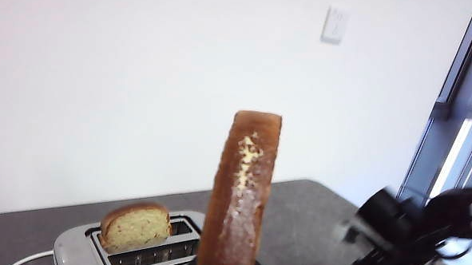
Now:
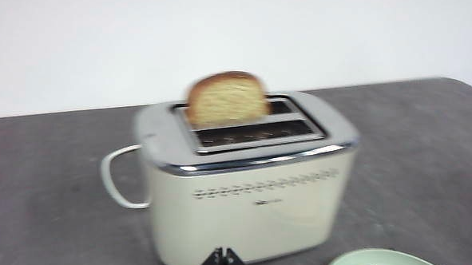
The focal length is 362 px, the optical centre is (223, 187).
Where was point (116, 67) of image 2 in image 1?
[19, 174]
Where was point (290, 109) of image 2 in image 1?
[189, 228]
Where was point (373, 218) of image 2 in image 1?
out of view
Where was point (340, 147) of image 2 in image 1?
hidden
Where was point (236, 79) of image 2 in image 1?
[143, 209]
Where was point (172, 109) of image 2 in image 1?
[85, 234]
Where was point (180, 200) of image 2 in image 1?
out of view
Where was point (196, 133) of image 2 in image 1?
[109, 258]
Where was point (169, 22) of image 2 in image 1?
[76, 137]
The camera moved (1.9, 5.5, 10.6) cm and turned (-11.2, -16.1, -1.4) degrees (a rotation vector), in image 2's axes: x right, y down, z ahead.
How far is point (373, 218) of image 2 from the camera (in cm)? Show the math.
Same point in image 1: out of view, so can't triangulate
Depth by eye ≈ 58.2 cm
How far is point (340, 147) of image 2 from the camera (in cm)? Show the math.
Same point in image 1: hidden, so can't triangulate
Depth by eye ≈ 39.7 cm
